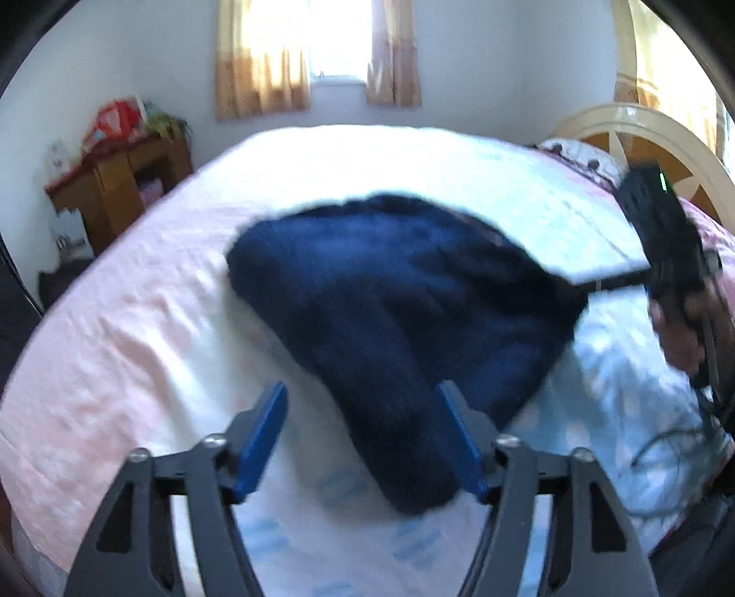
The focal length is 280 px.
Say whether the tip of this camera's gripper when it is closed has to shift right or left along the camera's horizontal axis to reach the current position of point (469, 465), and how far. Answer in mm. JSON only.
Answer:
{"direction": "right", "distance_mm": 34}

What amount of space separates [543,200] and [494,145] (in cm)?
68.3

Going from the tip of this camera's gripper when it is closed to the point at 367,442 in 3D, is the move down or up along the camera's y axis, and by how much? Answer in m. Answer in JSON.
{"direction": "down", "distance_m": 0.036}

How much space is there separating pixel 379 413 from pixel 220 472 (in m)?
0.090

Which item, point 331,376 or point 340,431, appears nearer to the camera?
point 331,376

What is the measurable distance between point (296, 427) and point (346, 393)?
5.7 centimetres

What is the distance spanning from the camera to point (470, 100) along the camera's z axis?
1.640m

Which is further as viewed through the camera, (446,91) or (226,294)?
(446,91)

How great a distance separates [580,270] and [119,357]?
0.588 m

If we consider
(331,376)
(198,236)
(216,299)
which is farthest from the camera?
(198,236)

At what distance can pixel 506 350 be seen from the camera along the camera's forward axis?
0.172m

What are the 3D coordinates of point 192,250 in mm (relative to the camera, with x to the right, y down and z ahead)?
(-241, -92, 351)

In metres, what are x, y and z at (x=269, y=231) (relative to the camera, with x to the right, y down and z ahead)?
(-0.078, -0.072, 0.232)

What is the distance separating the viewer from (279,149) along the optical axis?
2.676 feet

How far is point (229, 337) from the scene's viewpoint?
233 mm

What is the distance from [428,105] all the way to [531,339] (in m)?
2.277

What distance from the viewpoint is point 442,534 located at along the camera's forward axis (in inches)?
4.77

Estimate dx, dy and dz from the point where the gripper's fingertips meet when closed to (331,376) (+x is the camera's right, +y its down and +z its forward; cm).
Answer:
(-1.4, 0.0, 2.4)

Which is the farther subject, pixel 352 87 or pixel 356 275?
pixel 352 87

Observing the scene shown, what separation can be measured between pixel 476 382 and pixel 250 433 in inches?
5.32

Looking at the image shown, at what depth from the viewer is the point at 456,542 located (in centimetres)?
11.6

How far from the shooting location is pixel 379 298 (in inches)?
6.99

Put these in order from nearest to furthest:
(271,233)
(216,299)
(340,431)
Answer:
(340,431) → (271,233) → (216,299)

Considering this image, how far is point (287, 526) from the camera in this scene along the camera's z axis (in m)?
0.127

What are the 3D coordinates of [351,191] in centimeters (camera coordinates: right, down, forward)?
(-1.3, -22.4, 48.5)

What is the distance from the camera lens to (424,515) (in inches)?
5.18

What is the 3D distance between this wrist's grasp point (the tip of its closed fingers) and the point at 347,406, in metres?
0.024
